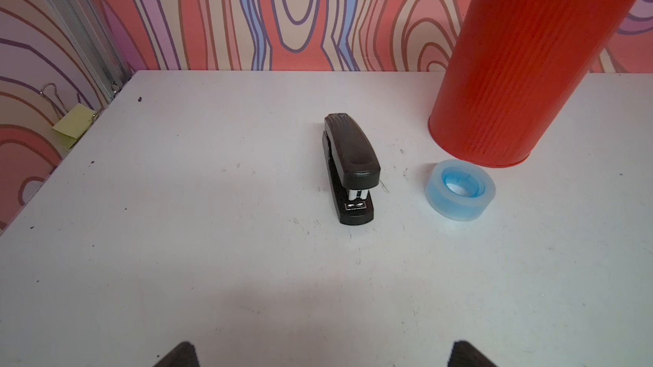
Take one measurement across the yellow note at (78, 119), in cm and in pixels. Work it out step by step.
Physical size: about 4.7 cm
Edges: (60, 138), (90, 108)
Size in pixels = sqrt((90 - 60)^2 + (138 - 108)^2) = 42 px
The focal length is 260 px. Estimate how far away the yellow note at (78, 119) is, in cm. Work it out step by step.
Distance = focal length * physical size / size in pixels = 260 * 4.7 / 42 = 29.1 cm
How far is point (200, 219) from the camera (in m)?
0.21
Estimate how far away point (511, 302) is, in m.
0.18
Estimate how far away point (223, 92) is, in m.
0.33
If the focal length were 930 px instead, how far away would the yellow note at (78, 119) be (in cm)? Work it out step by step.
Distance = focal length * physical size / size in pixels = 930 * 4.7 / 42 = 104.1 cm
